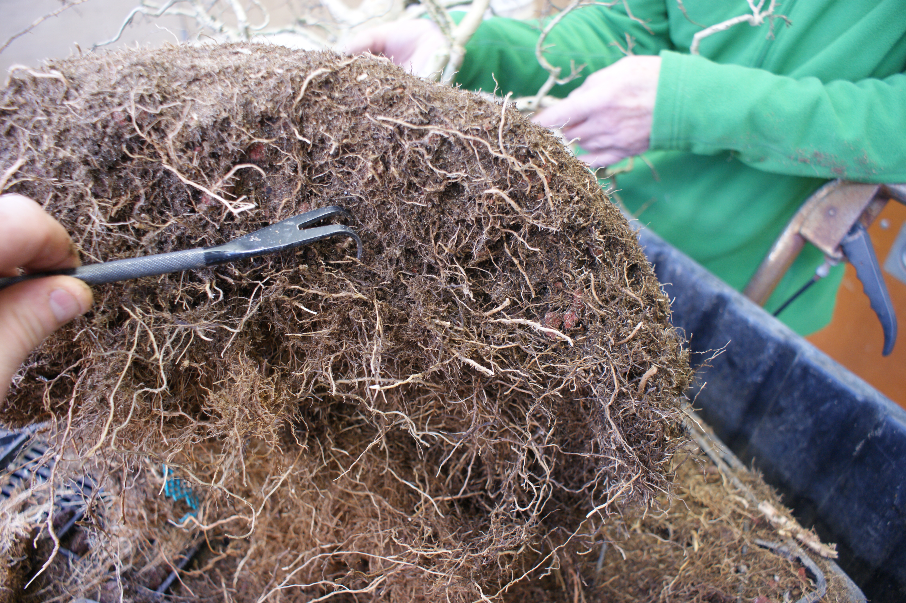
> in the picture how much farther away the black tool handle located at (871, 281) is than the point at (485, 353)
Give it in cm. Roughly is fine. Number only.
12
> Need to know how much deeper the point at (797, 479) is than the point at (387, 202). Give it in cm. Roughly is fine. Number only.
13
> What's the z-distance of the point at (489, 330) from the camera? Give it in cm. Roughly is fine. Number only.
28
